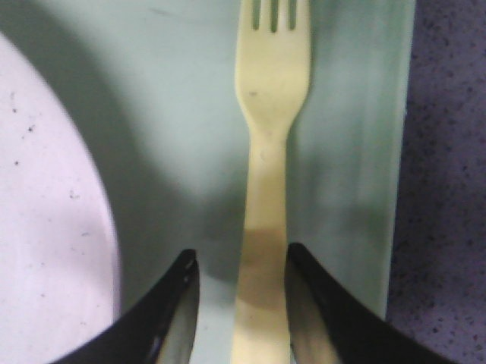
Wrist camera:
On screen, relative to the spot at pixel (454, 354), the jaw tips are higher.
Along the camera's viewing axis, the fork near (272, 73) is 13 centimeters out.
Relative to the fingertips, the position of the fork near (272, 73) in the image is higher.
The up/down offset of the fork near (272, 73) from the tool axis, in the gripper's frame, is 6 centimeters up.
